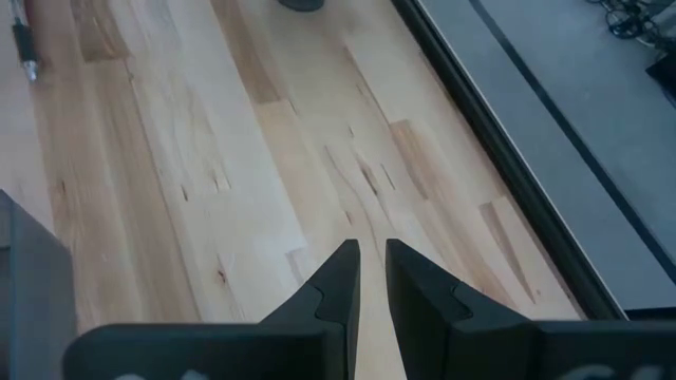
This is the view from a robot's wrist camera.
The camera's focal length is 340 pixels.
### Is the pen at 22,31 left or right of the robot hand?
Left.

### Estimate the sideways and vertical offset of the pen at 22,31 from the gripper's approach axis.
Left: 29.4 cm and up: 8.3 cm.

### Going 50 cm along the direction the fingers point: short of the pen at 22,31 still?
Nope.

